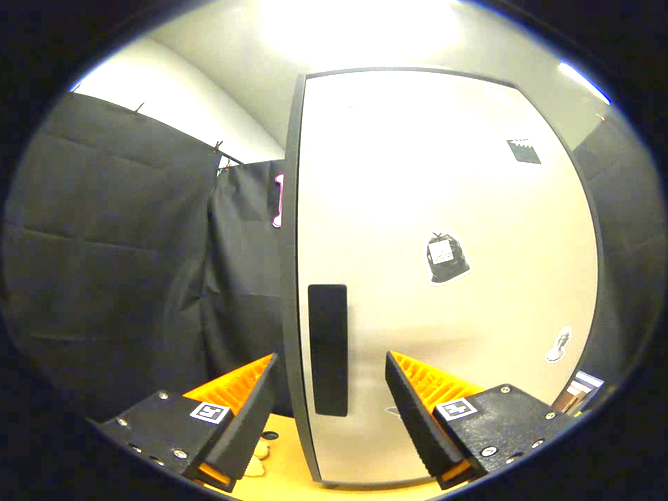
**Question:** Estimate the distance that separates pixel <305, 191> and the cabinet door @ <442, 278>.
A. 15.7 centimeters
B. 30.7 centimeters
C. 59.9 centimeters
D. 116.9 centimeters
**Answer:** A

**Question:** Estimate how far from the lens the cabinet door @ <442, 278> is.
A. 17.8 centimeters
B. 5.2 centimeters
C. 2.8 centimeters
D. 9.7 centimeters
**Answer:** A

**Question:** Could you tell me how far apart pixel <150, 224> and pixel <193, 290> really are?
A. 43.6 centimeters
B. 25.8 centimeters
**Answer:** A

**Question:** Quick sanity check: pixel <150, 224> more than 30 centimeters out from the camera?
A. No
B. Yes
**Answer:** B

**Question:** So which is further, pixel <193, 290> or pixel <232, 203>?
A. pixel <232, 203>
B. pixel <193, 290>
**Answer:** A

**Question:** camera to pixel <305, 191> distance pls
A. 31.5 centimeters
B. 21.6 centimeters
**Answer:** B

